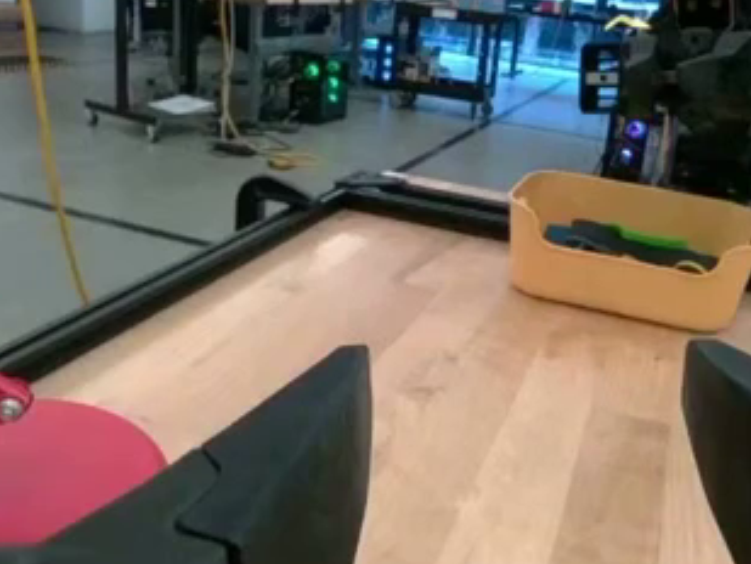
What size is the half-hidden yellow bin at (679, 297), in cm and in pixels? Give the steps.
Physical size ≈ 18.3 cm
Edges: (512, 227), (748, 273)
Size in the image = √((748 − 512)² + (273 − 227)²) = 240 px
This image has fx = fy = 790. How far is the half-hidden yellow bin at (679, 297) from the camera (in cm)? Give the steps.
Distance from the camera = focal length × physical size ÷ size in the image = 790 × 18.3 ÷ 240 = 60.2 cm
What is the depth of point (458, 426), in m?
0.45
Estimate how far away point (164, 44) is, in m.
5.19
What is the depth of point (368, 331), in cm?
55.1
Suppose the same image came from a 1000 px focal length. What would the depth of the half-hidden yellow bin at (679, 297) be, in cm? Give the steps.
Distance from the camera = focal length × physical size ÷ size in the image = 1000 × 18.3 ÷ 240 = 76.2 cm
